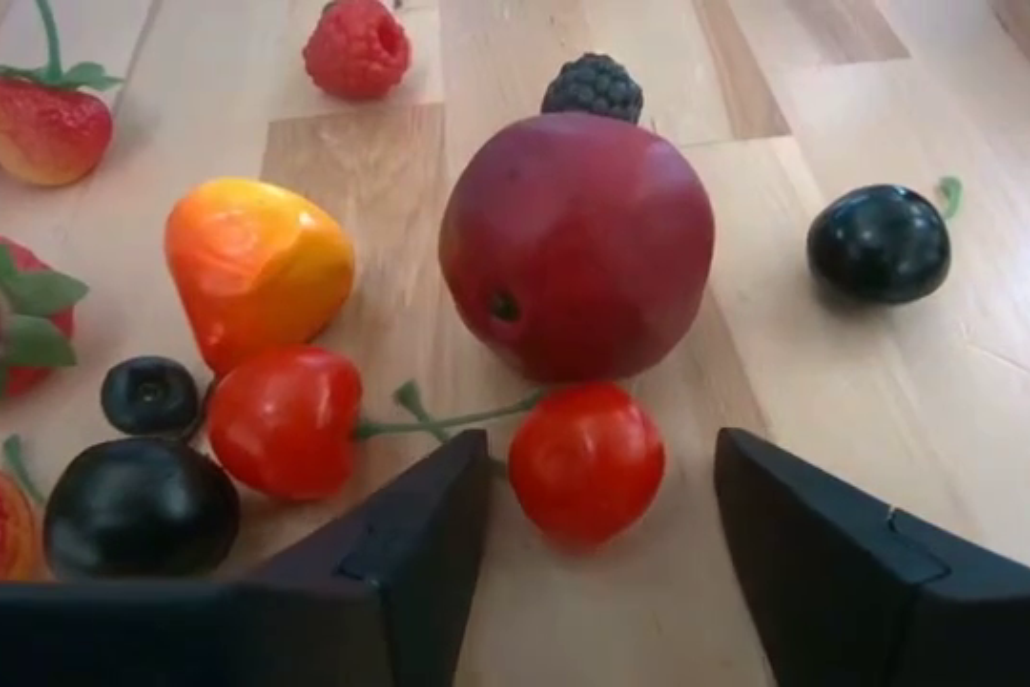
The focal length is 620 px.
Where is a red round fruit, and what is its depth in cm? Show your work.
Position in the image: (586, 451)
Edges: (530, 519), (640, 408)
Apparent span = √((640 − 530)² + (519 − 408)²) = 156 px
Physical span ≈ 2.5 cm
Depth = focal length × physical span ÷ apparent span = 620 × 2.5 ÷ 156 = 9.9 cm
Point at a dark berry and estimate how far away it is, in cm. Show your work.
Position in the image: (596, 88)
Edges: (553, 82), (642, 91)
Apparent span = √((642 − 553)² + (91 − 82)²) = 89 px
Physical span ≈ 2.1 cm
Depth = focal length × physical span ÷ apparent span = 620 × 2.1 ÷ 89 = 14.6 cm
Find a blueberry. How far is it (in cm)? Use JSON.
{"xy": [151, 394], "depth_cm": 11.3}
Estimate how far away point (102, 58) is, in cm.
17.7
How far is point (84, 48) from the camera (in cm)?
18.0
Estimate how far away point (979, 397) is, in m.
0.12
